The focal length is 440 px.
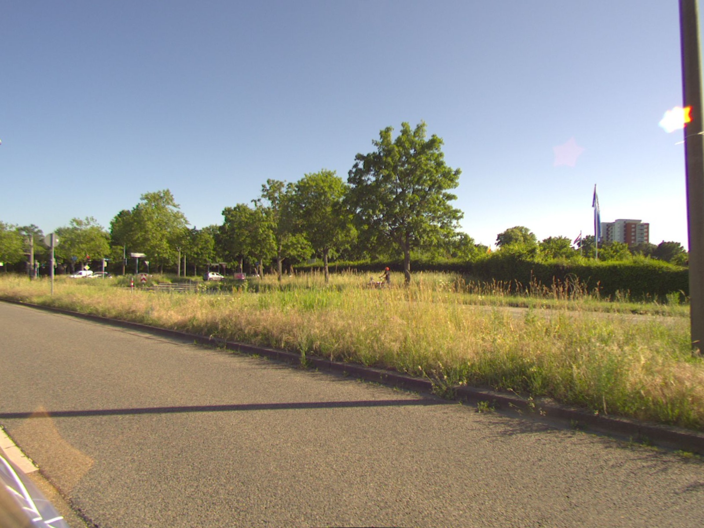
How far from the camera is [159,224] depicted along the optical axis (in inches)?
2568

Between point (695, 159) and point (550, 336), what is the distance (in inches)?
112

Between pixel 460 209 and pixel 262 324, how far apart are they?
96.2 ft

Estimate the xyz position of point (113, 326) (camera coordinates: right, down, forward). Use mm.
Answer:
(-6210, 1572, 11654)

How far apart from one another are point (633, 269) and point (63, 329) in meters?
25.6

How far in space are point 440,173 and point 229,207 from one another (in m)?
42.0

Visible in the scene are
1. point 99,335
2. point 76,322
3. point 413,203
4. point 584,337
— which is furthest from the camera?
point 413,203

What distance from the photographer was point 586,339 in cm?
609

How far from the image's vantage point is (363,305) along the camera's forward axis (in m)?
8.11

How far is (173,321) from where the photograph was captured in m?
10.6

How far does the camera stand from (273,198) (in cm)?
4800

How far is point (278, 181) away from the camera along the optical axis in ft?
156

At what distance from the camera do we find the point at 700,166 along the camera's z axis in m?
5.35

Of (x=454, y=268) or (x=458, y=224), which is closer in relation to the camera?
(x=458, y=224)

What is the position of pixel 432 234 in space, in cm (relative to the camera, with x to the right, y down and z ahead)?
(627, -224, 3391)

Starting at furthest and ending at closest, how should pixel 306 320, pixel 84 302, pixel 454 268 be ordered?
pixel 454 268
pixel 84 302
pixel 306 320

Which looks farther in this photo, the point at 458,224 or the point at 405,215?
the point at 458,224

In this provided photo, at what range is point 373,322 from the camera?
7538mm

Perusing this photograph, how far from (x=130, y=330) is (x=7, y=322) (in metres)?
4.41

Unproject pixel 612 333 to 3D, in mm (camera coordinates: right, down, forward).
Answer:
(3268, 848, 5398)

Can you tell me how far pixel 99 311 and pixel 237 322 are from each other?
7461 mm

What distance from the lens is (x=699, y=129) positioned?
5.35 m
